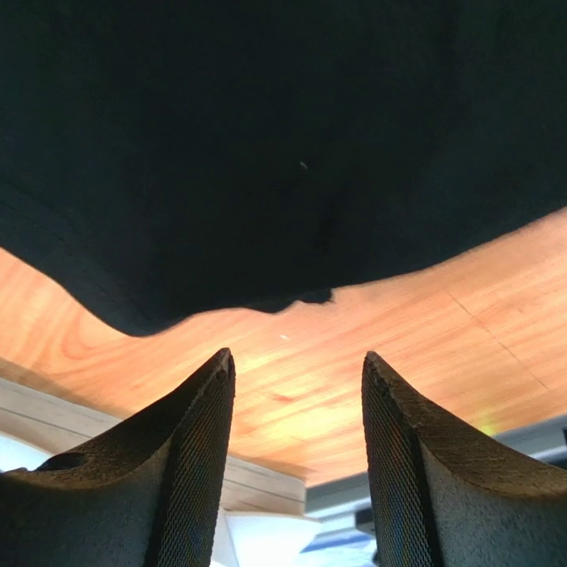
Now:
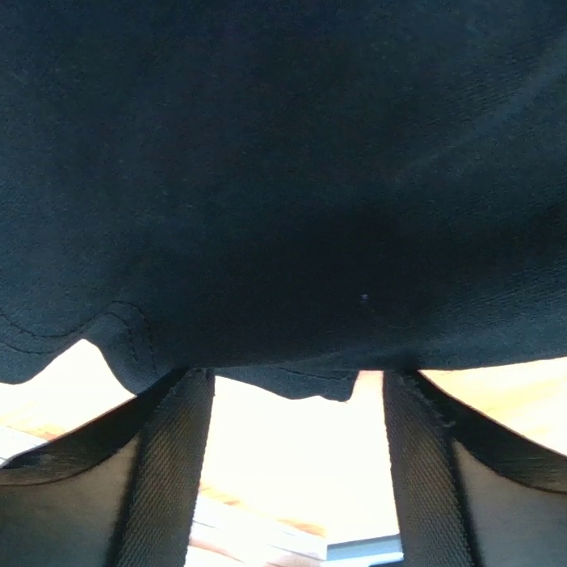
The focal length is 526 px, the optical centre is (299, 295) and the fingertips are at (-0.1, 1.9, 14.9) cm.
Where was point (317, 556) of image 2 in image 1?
[295, 497]
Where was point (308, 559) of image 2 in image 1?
[285, 499]
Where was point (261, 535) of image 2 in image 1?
[232, 474]
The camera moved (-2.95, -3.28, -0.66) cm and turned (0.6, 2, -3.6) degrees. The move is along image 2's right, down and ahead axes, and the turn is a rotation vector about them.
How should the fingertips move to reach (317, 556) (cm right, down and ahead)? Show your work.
In image 1: (295, 497)
Lens distortion: small
With the camera's turn undone = (295, 497) rotated by (-0.6, -2, 3.6) degrees = (264, 502)
Disparity in y = 502 − 556 = -54 px
Pixels from centre = 502 − 295 = 207 px
Depth = (focal length × move down − pixels from centre × move ahead) / disparity = (526 × (-3.28) − 207 × (-0.66)) / (-54) = (-1725.28 − (-136.62)) / (-54) = -1588.66 / (-54) = 29.4 cm
Right of the camera = (x − centre x) × depth / focal length = (317 − 299) × 29.4 / 526 = 1.0 cm
Down from the camera = (y − centre y) × depth / focal length = (556 − 295) × 29.4 / 526 = 14.6 cm
From the fingertips = (right, down, depth) − fingertips = (1.0, 14.6, 29.4) − (-0.1, 1.9, 14.9) = (1.1, 12.7, 14.5) cm
Is that point where the fingertips would close? no
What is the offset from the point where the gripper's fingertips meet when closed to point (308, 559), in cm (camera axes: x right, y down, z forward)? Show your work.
In image 1: (285, 499)
Lens distortion: small
With the camera's turn undone = (285, 499) rotated by (-0.6, -2, 3.6) degrees = (253, 504)
Disparity in x = 253 − 308 = -55 px
Pixels from centre = 253 − 299 = -46 px
Depth = (focal length × move right − pixels from centre × move ahead) / disparity = (526 × (-2.95) − (-46) × (-0.66)) / (-55) = (-1551.7 − 30.36) / (-55) = -1582.06 / (-55) = 28.8 cm
Right of the camera = (x − centre x) × depth / focal length = (308 − 299) × 28.8 / 526 = 0.5 cm
Down from the camera = (y − centre y) × depth / focal length = (559 − 295) × 28.8 / 526 = 14.5 cm
From the fingertips = (right, down, depth) − fingertips = (0.5, 14.5, 28.8) − (-0.1, 1.9, 14.9) = (0.6, 12.6, 13.9) cm
Is that point where the fingertips would close? no
